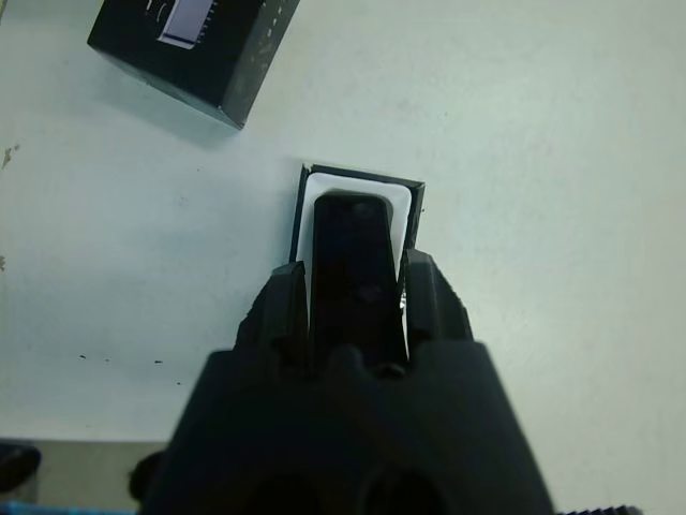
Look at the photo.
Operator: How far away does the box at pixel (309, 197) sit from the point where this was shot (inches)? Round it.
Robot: 5in
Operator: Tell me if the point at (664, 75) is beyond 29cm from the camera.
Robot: no
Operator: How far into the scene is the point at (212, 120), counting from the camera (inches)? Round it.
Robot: 6in
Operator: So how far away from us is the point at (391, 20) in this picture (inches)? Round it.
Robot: 5in
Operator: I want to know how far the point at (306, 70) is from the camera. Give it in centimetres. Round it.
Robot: 14cm
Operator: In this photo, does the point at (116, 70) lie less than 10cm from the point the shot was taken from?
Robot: no
